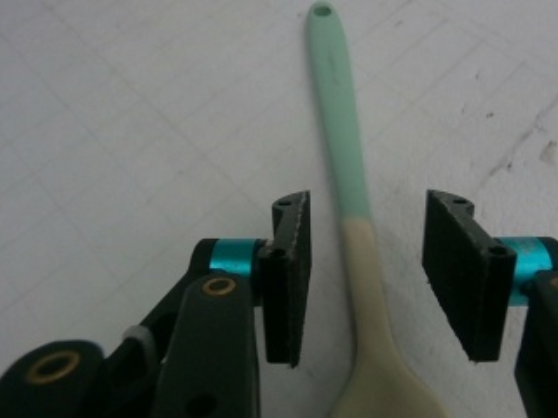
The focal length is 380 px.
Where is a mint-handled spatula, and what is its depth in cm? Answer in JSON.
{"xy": [384, 394], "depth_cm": 10.4}
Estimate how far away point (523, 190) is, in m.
0.13
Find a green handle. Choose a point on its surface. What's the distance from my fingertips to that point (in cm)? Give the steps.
Where the fingertips would meet: at (359, 230), depth ≈ 11.2 cm
Green handle: at (328, 46), depth ≈ 16.1 cm
Ahead = object depth - fingertip depth = 16.1 - 11.2 = 4.9 cm
Right of the fingertips ≈ -0.9 cm
Down from the fingertips ≈ -7.6 cm
Straight-line distance = √(ahead² + right² + down²) = √(4.9² + (-0.9)² + (-7.6)²) = 9.1 cm
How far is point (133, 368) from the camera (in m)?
0.06
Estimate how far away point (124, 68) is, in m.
0.16
